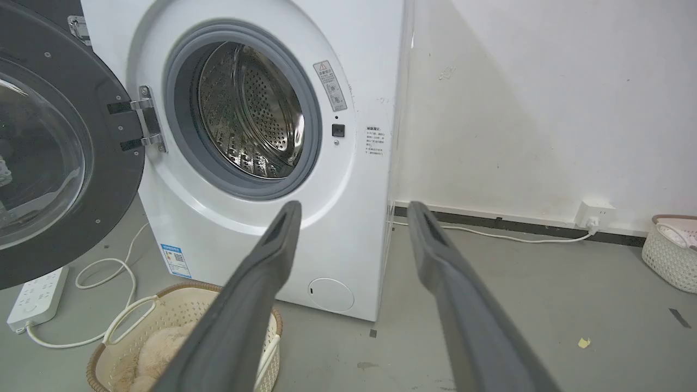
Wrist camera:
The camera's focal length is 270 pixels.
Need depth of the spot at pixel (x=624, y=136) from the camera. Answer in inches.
Around 30.9 in.
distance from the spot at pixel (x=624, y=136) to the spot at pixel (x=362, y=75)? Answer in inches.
Roughly 36.2 in.
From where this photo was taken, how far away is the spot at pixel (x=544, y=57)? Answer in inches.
It's about 29.7 in away.
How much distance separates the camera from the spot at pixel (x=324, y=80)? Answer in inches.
It's about 17.0 in away.
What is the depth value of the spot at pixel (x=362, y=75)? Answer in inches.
Depth: 15.7 in.
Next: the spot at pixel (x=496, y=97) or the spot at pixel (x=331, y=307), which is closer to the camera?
The spot at pixel (x=331, y=307) is closer.
